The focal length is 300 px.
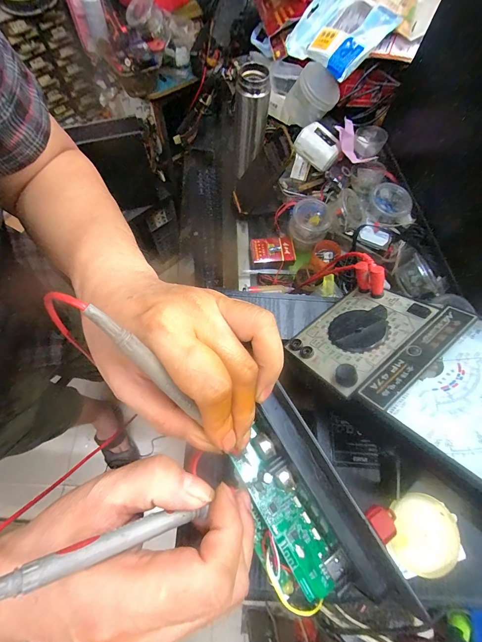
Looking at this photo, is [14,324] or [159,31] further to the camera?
[159,31]

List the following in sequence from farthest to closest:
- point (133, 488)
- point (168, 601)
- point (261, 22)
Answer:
point (261, 22) > point (133, 488) > point (168, 601)

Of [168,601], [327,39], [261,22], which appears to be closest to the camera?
[168,601]

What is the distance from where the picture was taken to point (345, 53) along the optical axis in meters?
0.555

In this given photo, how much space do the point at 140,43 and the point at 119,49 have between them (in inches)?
2.35

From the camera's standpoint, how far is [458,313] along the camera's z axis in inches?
8.53

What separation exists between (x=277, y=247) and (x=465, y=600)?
54.0 centimetres

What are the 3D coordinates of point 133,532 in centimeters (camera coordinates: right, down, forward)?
(-5.1, 10.1, 14.3)

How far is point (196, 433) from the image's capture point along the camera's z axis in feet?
0.571

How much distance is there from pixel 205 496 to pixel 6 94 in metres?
0.339

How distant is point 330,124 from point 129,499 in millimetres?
693

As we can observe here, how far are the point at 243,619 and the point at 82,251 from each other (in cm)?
144.0

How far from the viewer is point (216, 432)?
6.44 inches

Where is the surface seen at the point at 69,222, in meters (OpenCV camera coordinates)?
(-0.153, -0.088, 0.266)

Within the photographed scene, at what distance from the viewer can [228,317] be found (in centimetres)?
17.9

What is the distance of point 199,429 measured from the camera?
175 millimetres

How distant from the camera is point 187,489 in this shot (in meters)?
0.158

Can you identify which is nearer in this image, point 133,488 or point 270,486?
point 133,488

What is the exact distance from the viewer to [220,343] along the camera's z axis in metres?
0.168

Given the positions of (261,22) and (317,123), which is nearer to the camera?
(317,123)

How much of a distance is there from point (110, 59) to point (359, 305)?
94.0cm

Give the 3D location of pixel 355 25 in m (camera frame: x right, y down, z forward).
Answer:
(0.240, -0.622, 0.629)

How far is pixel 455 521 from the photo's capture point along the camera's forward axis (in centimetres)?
24.2
